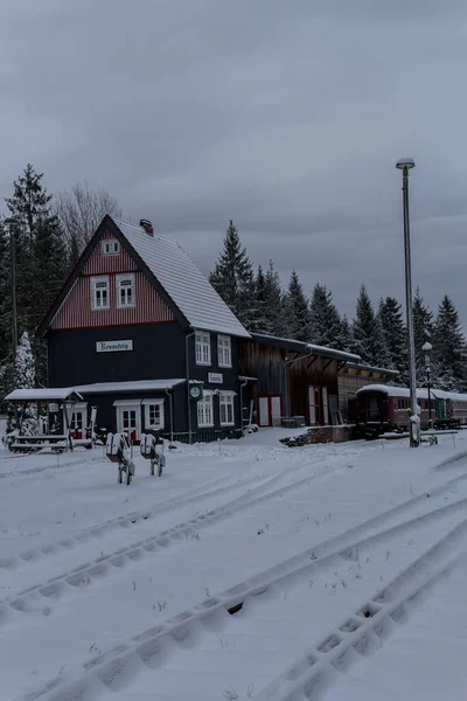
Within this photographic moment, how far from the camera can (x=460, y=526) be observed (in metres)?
11.4

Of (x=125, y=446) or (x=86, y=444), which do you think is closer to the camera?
(x=125, y=446)

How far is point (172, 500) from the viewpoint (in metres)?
14.9

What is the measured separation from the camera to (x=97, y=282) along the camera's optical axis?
38.0 m

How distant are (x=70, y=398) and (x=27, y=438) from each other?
2432 millimetres

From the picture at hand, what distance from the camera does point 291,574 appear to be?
843 centimetres

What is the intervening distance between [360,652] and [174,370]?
30431mm

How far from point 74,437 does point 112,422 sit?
220 centimetres

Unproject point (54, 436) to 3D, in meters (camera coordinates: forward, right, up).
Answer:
(28.80, -6.60, -3.16)

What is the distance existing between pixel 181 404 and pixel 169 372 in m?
1.80

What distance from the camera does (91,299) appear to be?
38.1 metres

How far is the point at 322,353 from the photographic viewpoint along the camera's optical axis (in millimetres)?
45750

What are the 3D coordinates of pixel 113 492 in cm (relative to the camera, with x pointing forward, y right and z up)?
(1642, -251, -298)

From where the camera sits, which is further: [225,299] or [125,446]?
[225,299]

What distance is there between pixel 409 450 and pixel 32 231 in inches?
1720

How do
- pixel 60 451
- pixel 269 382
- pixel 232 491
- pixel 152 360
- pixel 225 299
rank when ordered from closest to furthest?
pixel 232 491, pixel 60 451, pixel 152 360, pixel 269 382, pixel 225 299

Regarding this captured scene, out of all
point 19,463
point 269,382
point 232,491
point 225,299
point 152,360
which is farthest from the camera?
point 225,299

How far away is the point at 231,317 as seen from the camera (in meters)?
42.3

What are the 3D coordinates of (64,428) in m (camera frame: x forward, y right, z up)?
(33.66, -7.27, -3.34)

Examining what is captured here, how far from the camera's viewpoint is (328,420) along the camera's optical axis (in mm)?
49250

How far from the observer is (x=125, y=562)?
9586 mm

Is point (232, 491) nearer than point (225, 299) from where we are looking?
Yes

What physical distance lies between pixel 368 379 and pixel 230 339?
21513mm
